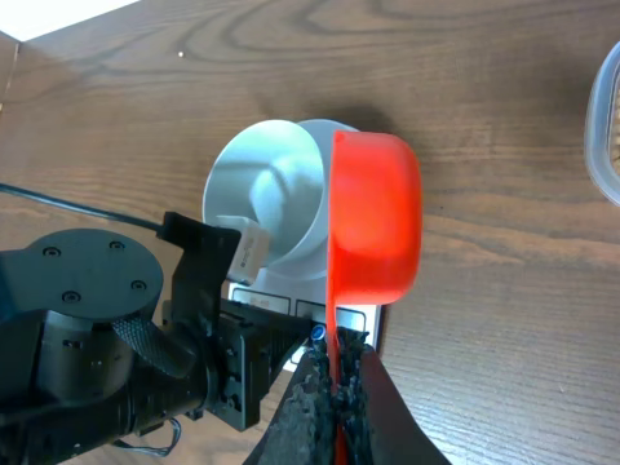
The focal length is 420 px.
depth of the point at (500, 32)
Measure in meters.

Approx. 0.336 meters

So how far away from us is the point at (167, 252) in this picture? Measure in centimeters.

Approx. 49.9 centimeters

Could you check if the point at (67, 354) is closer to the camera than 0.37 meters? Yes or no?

Yes

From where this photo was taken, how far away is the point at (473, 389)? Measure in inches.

Approx. 11.6 inches

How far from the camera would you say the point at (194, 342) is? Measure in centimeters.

Approx. 26.1 centimeters

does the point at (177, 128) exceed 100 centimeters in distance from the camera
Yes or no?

No

